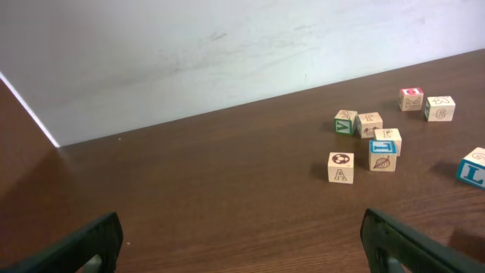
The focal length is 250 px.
Which object has the smaller distance to the gripper's fingertips, the blue-faced cube at (383, 152) or the angled tan block at (440, 105)?
1: the blue-faced cube
2: the angled tan block
-> 1
Given that the square-set tan block at (341, 159) won't move, must the angled tan block at (440, 105) go left or right to reach it?
1: right
2: left
-> 2
Given the angled tan block at (440, 105), is the square-set tan block at (341, 159) down or up from it in the picture?
1: down
2: up
-> 1
